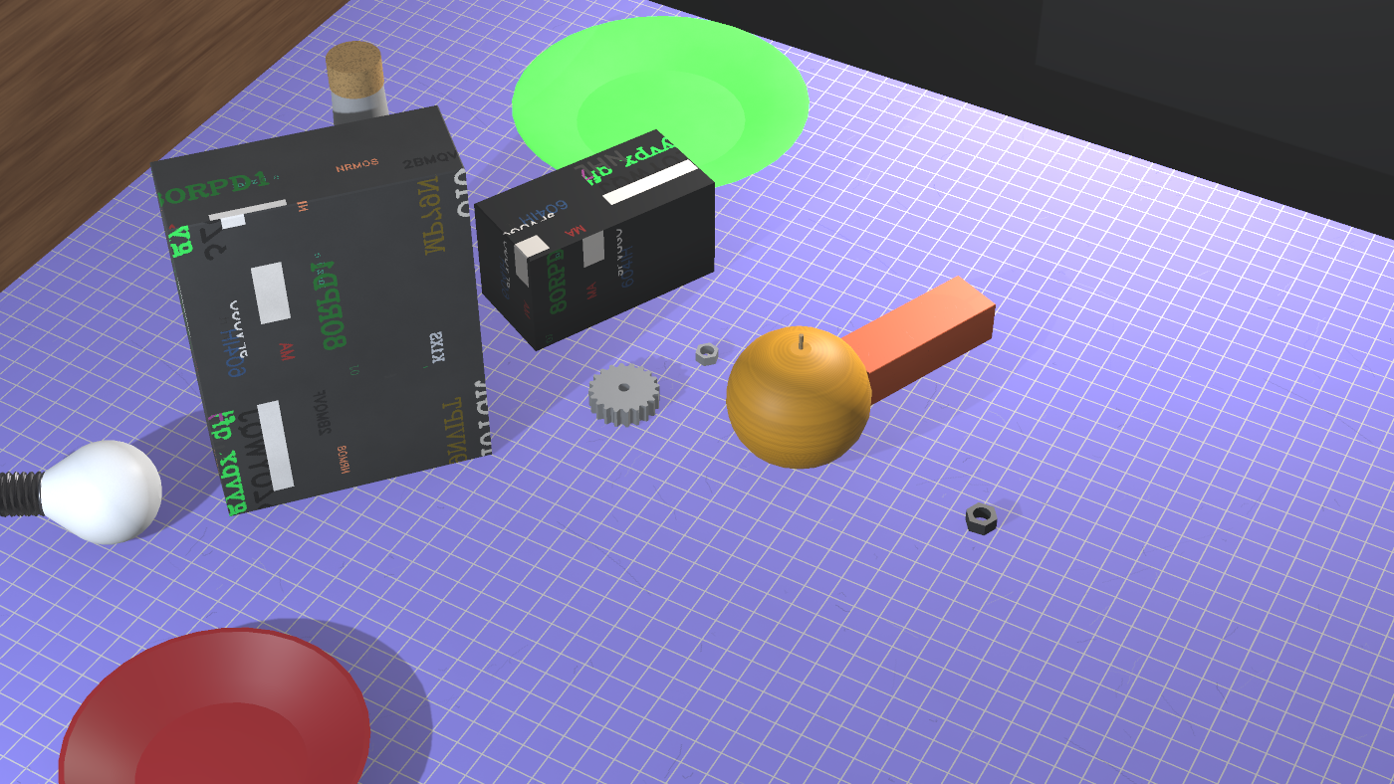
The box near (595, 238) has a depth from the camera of one hundred thirty-four centimetres.
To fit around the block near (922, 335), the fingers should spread four centimetres.
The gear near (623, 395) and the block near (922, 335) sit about eighteen centimetres from each other.
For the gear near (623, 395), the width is four centimetres.
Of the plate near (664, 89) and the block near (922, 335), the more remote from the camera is the plate.
